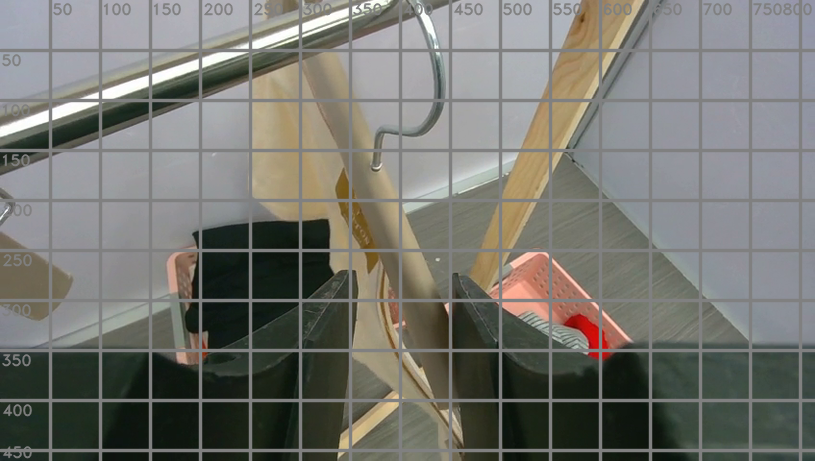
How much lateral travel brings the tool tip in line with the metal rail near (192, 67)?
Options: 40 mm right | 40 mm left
40 mm left
